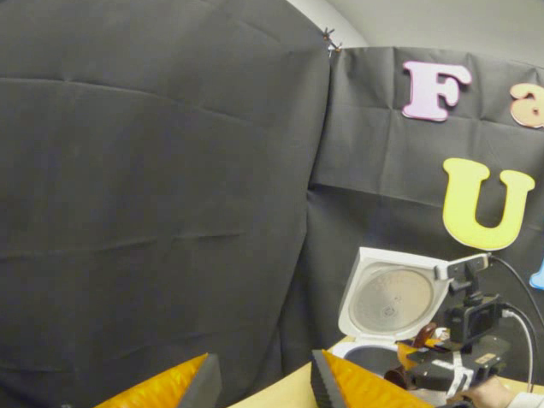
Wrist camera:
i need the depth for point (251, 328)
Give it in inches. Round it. I'd estimate 38 in.
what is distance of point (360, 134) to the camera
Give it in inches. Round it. Around 44 in.
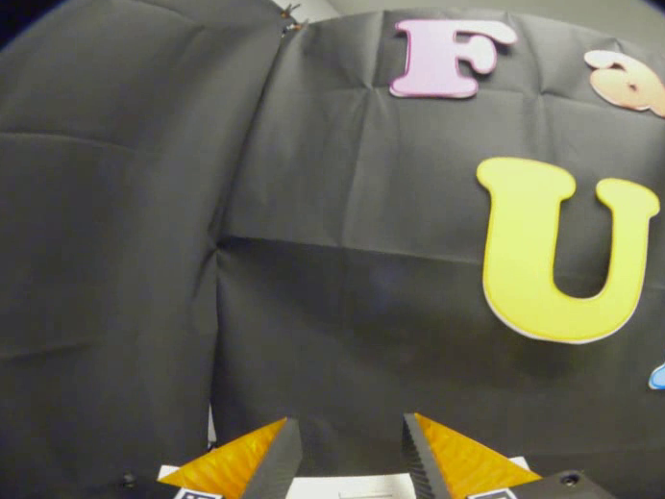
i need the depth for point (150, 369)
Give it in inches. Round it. I'd estimate 20 in.
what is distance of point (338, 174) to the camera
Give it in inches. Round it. Around 25 in.
